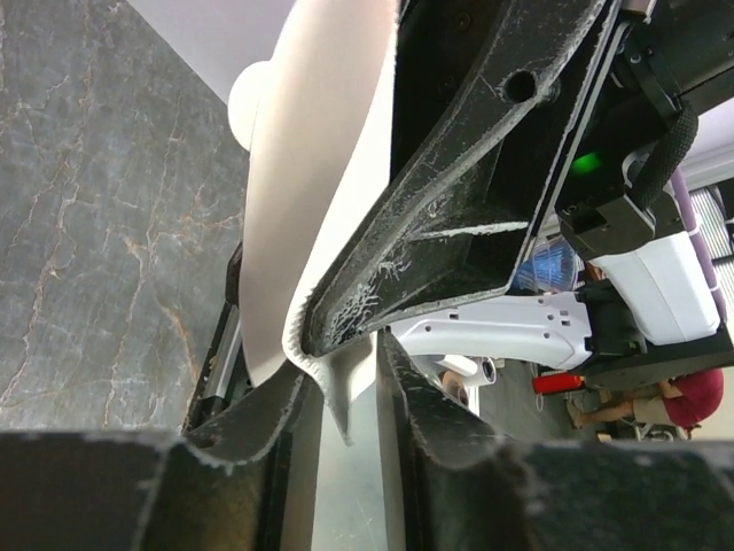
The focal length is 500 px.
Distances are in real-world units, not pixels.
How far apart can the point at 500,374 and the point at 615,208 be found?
3359 mm

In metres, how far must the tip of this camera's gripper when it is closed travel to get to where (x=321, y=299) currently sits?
0.043

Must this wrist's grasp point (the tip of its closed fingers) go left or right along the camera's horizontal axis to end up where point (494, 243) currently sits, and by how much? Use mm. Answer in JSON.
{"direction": "right", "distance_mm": 46}

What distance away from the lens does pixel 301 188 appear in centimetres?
10.3

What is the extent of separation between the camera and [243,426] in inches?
3.05

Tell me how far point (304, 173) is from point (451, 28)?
0.230 ft

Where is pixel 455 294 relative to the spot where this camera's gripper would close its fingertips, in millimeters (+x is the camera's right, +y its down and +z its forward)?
(32, -13, 1)

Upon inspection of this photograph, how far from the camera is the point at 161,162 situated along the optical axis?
0.483 metres

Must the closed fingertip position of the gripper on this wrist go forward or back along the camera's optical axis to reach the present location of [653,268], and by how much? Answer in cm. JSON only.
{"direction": "forward", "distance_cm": 18.8}

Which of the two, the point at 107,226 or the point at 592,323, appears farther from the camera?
the point at 592,323

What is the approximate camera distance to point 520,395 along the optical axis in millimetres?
3662

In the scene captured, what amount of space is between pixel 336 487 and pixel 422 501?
558 millimetres

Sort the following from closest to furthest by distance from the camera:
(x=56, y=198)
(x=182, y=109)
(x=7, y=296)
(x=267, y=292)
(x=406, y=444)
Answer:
1. (x=406, y=444)
2. (x=267, y=292)
3. (x=7, y=296)
4. (x=56, y=198)
5. (x=182, y=109)

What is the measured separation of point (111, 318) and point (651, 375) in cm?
46.6

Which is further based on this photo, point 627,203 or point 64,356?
point 64,356

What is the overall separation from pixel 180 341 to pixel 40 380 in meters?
0.123

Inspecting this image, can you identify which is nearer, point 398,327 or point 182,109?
point 398,327

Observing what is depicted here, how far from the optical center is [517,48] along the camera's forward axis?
123mm

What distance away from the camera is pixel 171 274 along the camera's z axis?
0.456 metres

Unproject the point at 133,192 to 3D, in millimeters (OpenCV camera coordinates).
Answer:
(-213, -76, 446)

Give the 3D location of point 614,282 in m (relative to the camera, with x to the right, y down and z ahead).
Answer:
(0.178, 0.005, 0.359)

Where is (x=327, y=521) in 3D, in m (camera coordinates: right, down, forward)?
(-0.043, 0.267, 0.534)

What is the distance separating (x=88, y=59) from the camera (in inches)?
17.51

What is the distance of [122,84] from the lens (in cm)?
46.8

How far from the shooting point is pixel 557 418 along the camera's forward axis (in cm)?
436.0

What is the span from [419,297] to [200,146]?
18.23 inches

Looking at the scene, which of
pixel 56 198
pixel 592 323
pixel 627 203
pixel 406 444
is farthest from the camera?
pixel 592 323
